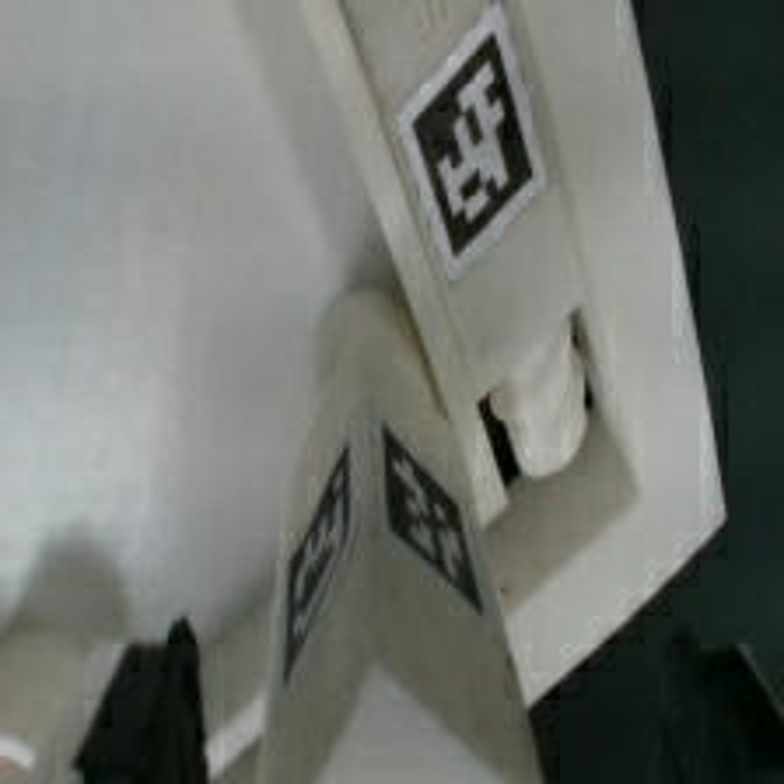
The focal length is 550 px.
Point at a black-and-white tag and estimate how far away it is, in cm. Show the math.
Position in the image: (470, 138)
Endpoints: (411, 158), (533, 126)
Apparent size = √((533 − 411)² + (158 − 126)²) = 126 px
Physical size ≈ 2.6 cm
Distance from the camera = focal length × physical size / apparent size = 550 × 2.6 / 126 = 11.3 cm
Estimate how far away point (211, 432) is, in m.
0.155
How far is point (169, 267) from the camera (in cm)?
14.3
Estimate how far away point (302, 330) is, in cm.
15.1
